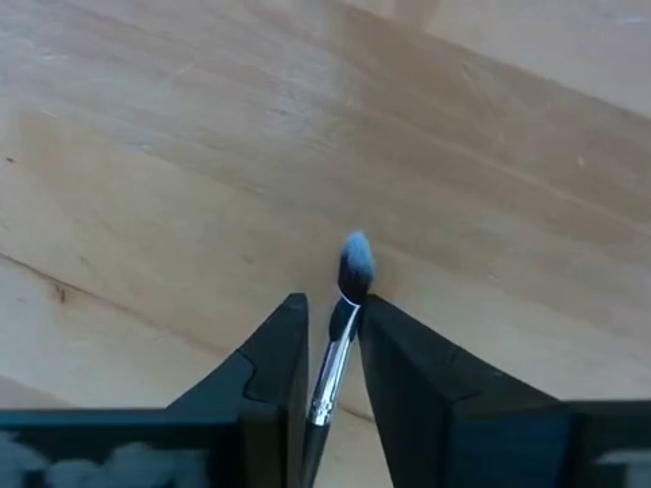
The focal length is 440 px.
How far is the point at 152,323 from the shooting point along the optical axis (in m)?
0.124

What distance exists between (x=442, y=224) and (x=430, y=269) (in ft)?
0.038

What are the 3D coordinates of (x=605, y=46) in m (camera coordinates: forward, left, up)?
(0.083, -0.051, 0.036)

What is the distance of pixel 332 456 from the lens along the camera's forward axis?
0.445ft

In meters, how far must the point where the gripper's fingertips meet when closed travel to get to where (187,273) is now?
0.042

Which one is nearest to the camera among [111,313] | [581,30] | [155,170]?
[581,30]

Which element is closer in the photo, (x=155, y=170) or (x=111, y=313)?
(x=155, y=170)

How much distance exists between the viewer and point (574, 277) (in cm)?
10.2

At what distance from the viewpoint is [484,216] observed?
0.099 meters

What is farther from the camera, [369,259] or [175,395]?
[175,395]

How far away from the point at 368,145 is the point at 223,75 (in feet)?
0.114

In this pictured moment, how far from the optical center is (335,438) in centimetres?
13.1

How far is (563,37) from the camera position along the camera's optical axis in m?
0.083

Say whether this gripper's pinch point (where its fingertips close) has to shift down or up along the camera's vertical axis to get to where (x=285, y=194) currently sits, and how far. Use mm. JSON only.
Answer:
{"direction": "up", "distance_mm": 29}

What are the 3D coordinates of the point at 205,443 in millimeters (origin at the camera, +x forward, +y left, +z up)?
(33, 9, -15)

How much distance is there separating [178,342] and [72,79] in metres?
0.074

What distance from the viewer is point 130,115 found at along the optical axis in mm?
99

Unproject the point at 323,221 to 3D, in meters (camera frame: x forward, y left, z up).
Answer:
(0.104, 0.001, 0.005)

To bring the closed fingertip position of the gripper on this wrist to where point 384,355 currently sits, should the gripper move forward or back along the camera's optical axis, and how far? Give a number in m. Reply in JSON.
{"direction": "back", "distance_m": 0.023}

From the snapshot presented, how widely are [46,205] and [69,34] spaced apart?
1.74 inches

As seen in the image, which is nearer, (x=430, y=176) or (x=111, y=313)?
(x=430, y=176)

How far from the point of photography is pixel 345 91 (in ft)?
0.300

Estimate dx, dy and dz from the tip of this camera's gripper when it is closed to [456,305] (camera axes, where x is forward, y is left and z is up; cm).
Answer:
(-0.1, -2.8, 0.3)

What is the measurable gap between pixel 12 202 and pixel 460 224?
0.115m

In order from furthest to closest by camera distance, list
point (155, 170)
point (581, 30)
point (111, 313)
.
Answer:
point (111, 313) → point (155, 170) → point (581, 30)

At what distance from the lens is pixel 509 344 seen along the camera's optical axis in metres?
0.112
